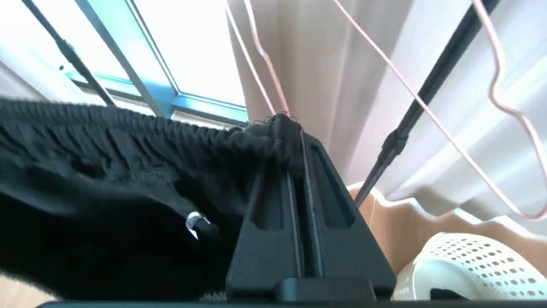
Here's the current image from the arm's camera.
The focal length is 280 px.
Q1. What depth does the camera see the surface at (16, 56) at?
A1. About 121.0 cm

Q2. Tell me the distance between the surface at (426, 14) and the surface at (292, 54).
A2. About 30.8 cm

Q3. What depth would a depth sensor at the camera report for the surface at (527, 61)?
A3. About 52.8 cm

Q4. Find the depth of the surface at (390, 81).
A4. About 67.8 cm

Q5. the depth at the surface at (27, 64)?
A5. About 125.3 cm

